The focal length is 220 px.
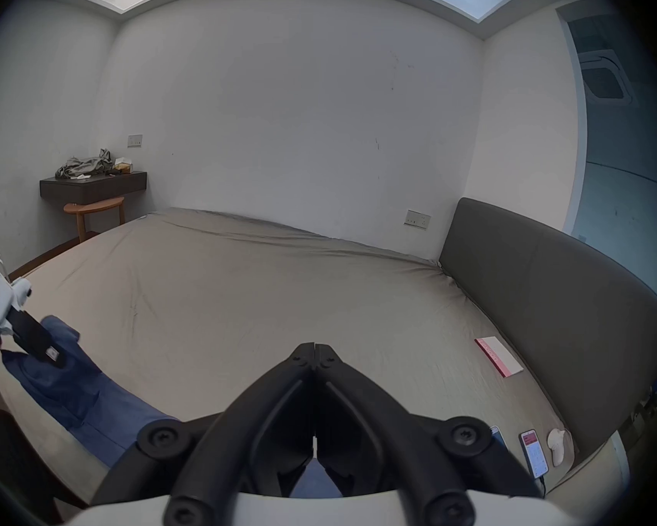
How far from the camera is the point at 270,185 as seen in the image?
127.8 cm

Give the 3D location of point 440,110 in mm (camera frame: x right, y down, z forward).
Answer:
(748, -969, 1073)

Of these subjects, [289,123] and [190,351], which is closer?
[190,351]

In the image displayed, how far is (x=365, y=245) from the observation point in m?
1.44

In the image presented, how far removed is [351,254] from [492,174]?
99.9 cm

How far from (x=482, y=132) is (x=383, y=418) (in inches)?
66.90

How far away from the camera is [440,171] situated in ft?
4.08

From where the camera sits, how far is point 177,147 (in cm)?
113.2

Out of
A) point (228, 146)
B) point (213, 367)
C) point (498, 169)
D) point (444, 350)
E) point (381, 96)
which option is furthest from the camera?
point (228, 146)

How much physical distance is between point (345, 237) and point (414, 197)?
532mm

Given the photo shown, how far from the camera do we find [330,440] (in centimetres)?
7.8

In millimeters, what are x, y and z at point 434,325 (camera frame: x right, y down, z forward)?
(400, 236, 747)

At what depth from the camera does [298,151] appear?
3.929 ft

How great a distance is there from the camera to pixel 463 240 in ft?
3.94

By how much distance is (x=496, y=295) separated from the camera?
0.85 metres

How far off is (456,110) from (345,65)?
781mm

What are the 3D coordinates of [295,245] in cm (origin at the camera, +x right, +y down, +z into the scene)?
(-17.3, -9.3, 113.7)

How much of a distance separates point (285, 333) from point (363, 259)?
729 millimetres

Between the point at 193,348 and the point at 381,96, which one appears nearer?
the point at 193,348

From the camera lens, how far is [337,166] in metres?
1.24

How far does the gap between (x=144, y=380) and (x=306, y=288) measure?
0.59 metres

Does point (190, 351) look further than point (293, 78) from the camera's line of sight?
No

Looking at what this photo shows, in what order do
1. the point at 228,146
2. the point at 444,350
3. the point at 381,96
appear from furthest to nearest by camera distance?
the point at 228,146 > the point at 381,96 > the point at 444,350
